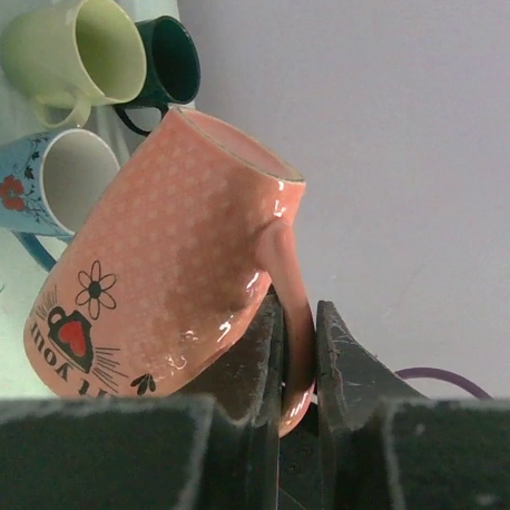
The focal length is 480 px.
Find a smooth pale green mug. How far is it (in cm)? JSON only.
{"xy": [74, 60], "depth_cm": 37.9}
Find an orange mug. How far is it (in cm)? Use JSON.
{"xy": [156, 285], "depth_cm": 14.0}
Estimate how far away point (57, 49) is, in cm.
38.1
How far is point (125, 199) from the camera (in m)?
0.144
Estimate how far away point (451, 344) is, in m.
0.739
